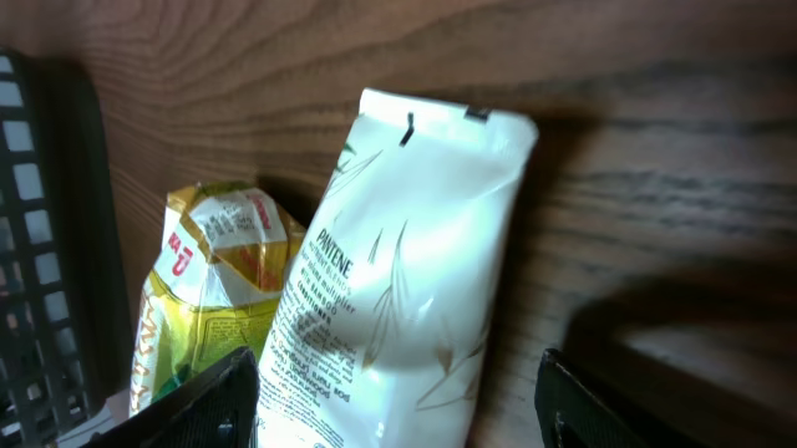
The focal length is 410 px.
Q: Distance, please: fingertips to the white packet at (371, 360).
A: 0.7 cm
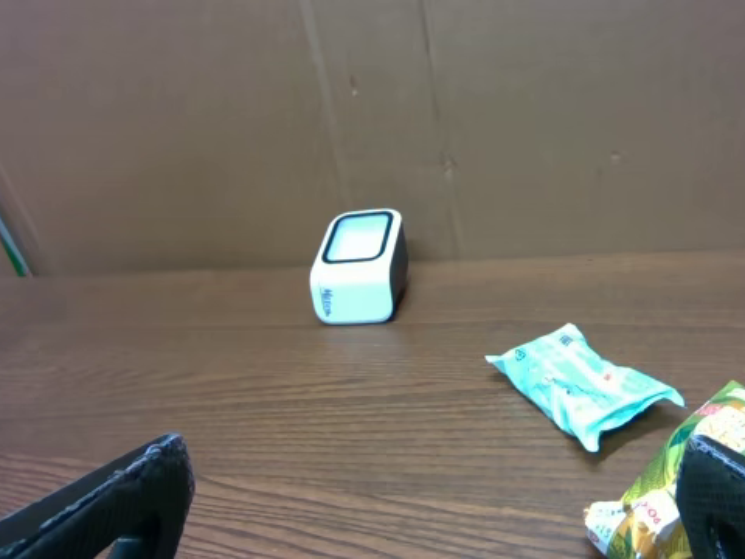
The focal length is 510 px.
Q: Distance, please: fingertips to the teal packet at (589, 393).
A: 28.3 cm
